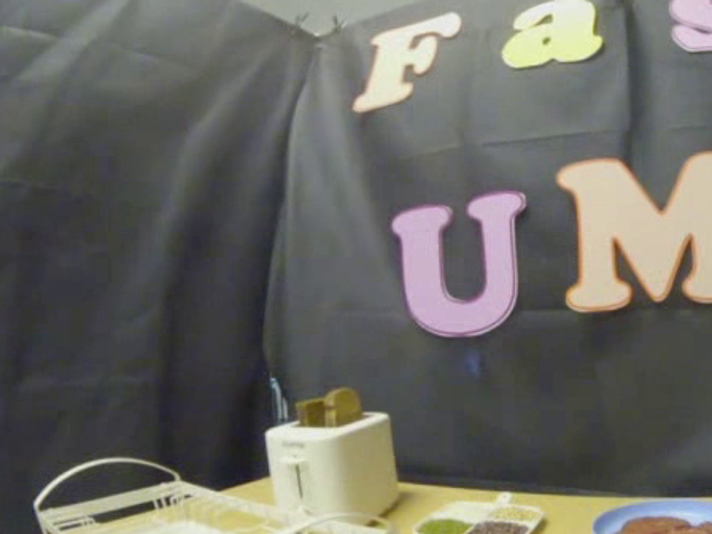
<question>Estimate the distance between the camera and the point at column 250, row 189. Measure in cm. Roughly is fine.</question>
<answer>140 cm</answer>
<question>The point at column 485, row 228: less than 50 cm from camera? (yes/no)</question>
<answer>no</answer>
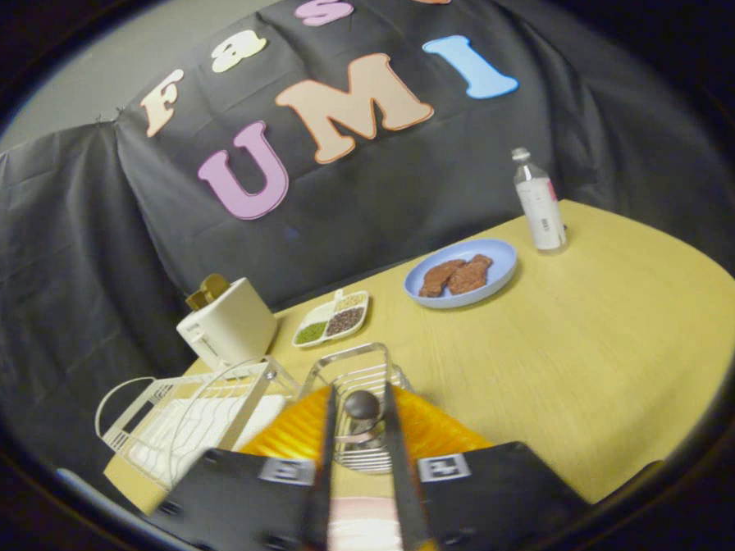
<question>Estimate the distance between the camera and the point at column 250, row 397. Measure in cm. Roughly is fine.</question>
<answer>23 cm</answer>
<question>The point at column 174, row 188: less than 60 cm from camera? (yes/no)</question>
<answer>no</answer>
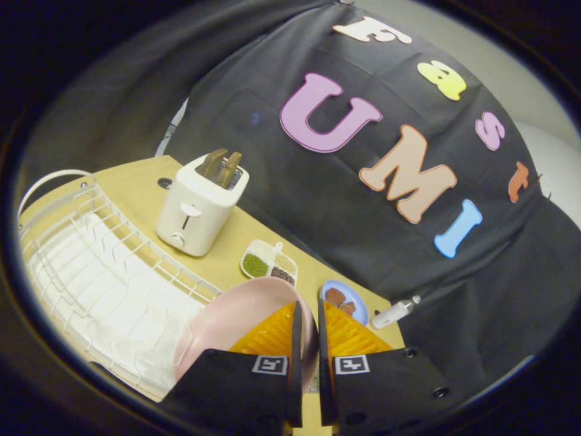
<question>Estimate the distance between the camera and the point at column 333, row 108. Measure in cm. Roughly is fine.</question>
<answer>61 cm</answer>
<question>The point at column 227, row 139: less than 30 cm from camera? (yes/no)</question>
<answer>no</answer>
